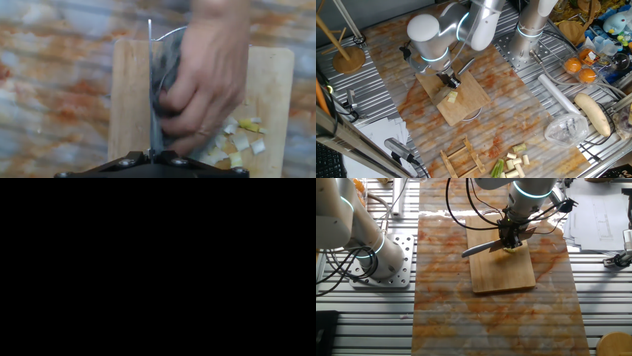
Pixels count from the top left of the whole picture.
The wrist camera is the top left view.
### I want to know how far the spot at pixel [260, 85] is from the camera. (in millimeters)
About 352 millimeters.

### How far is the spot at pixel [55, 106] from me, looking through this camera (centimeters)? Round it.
42 centimeters from the camera.

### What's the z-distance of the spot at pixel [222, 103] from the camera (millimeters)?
Looks like 270 millimeters.

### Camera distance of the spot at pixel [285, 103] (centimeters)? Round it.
Roughly 35 centimeters from the viewpoint.

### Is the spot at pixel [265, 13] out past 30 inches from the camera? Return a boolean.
false

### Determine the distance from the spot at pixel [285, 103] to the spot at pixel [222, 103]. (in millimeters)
Approximately 127 millimeters.

